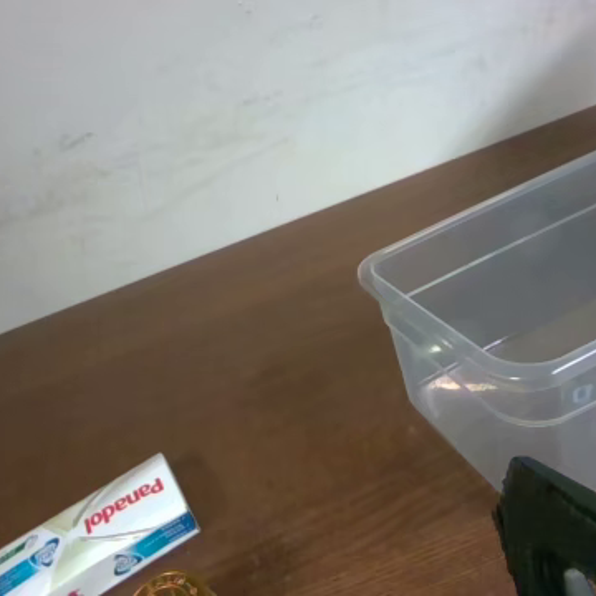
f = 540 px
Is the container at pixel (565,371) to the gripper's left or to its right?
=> right
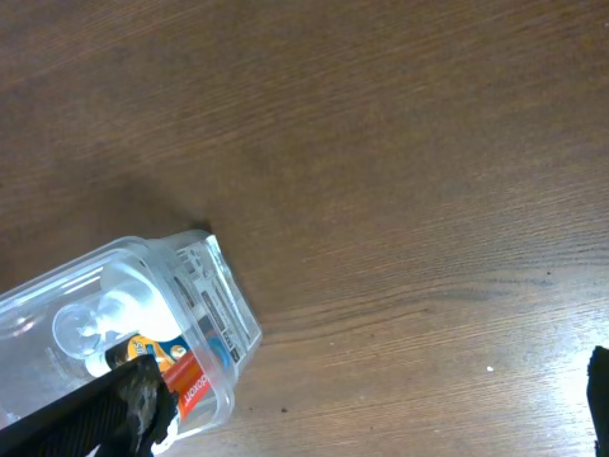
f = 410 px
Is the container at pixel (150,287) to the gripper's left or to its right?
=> left
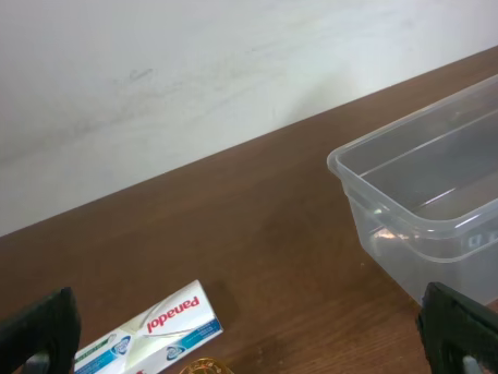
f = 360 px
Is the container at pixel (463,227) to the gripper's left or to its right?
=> right
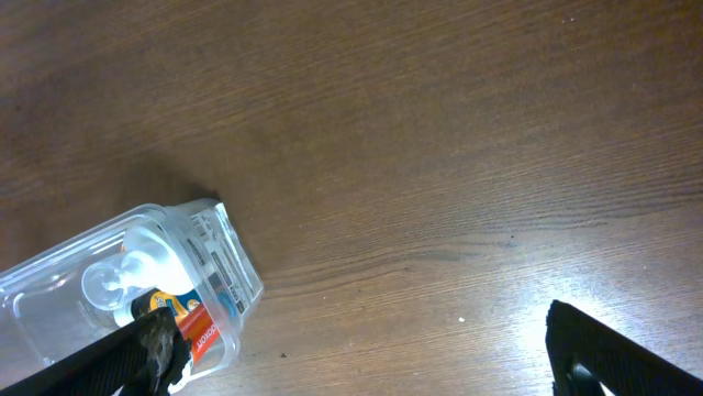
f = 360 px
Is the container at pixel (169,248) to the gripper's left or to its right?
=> left
